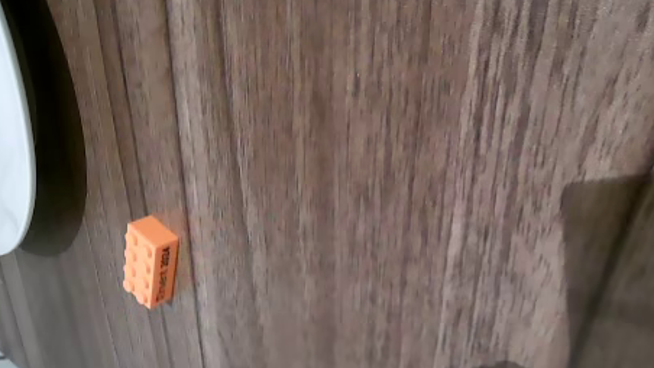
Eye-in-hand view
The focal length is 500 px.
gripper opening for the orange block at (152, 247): 2.1 centimetres
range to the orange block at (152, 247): 19.8 centimetres
